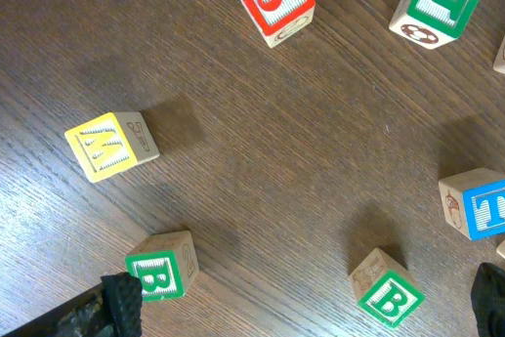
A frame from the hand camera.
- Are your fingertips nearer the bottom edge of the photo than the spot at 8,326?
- No.
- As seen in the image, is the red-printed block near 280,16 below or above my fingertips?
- The red-printed block near 280,16 appears above the fingertips in the image.
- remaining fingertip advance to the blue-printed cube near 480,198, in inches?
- Only counting the approach direction, the blue-printed cube near 480,198 is forward of the fingertip plane by 3.2 inches.
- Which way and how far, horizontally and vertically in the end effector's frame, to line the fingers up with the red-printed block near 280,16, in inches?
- The alignment correction needed for the red-printed block near 280,16 in gripper coordinates is 0.3 inches left and 2.9 inches up.
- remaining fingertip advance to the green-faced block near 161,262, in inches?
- Only counting the approach direction, the green-faced block near 161,262 is forward of the fingertip plane by 2.8 inches.
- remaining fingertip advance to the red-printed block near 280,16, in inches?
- Only counting the approach direction, the red-printed block near 280,16 is forward of the fingertip plane by 4.1 inches.
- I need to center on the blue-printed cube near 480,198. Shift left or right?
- To grasp the blue-printed cube near 480,198, the jaws have to slide right.
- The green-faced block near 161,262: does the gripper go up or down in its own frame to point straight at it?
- For pointing at the green-faced block near 161,262, the required vertical shift in the gripper's own frame is down.
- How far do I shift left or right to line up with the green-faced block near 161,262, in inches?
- The lateral shift required before the jaws line up with the green-faced block near 161,262 is 3.1 inches left.
